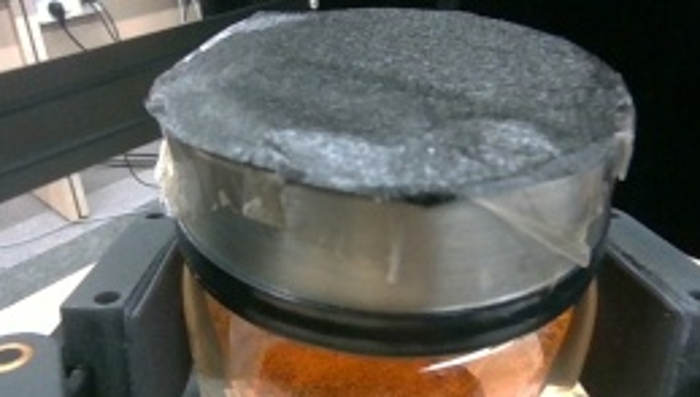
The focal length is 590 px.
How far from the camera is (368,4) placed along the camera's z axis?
1346mm

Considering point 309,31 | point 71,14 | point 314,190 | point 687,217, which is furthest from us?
point 71,14

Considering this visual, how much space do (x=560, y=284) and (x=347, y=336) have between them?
0.03 meters

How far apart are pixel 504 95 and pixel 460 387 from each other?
0.03 meters

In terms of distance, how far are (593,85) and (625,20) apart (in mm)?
1118

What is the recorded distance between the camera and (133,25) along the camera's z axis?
1.64 meters

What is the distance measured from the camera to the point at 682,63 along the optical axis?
3.335 ft

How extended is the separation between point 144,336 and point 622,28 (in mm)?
1152

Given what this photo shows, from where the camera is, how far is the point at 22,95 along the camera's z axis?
0.29 m

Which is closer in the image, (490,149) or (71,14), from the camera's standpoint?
(490,149)

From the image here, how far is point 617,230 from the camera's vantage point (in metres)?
0.09

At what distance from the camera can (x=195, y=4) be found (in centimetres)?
175.2

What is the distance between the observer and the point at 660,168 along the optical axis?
1.10m

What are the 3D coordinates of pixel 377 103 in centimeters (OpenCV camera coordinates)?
(0.3, -1.1, 6.7)

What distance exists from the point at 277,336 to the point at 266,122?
2.3 centimetres

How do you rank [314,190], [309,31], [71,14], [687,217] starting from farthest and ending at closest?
[71,14] > [687,217] > [309,31] > [314,190]

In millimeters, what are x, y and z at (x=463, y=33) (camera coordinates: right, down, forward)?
(16, -24, 86)

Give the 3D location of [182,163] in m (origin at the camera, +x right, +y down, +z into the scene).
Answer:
(-0.018, -0.004, 0.064)

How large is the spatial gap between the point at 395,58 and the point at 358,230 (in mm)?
32

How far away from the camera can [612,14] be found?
1057mm

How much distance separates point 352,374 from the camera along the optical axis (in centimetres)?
6.3

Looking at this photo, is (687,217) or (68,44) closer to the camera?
(687,217)

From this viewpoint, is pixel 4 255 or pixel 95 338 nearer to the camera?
pixel 95 338
